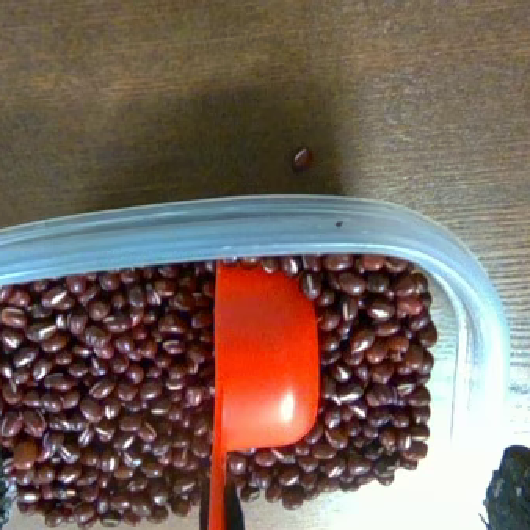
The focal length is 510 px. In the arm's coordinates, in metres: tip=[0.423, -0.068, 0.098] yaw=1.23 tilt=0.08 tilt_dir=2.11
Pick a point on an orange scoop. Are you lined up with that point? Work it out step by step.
Orange scoop: pixel (264, 312)
Where the gripper would land: (246, 355)
Offset right in the image ≈ 0.005 m
Offset up in the image ≈ 0.009 m
Image right, in the arm's axes = (cos(yaw), sin(yaw)) = (cos(1.23), sin(1.23)) = (0.334, 0.942)
Image up, in the arm's axes = (-sin(yaw), cos(yaw)) = (-0.942, 0.334)
Move = offset right × image right + offset up × image up = 0.005 × (0.334, 0.942) + 0.009 × (-0.942, 0.334) = (-0.007, 0.008) m
New position = tip + move = (0.423, -0.068) + (-0.007, 0.008) = (0.416, -0.060) m
Distance to move = √((-0.007)² + 0.008²) = 0.011 m
Lined up (within 0.02 m)? 0.011 < 0.02, so yes
